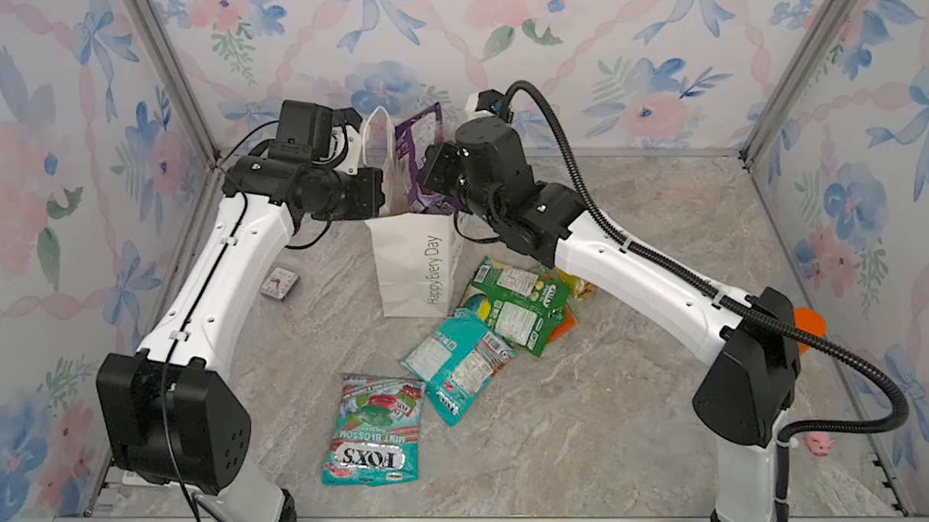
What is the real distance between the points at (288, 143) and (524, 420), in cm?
55.3
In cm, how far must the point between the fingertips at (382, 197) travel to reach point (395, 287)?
16.0
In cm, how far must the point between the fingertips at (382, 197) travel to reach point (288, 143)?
22.6
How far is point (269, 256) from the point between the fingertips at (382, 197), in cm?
30.4
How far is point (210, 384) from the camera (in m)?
0.43
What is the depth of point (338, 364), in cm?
92.9
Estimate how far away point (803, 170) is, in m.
1.11
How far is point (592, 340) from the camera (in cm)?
96.1
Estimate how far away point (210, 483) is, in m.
0.46
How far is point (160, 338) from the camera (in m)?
0.46
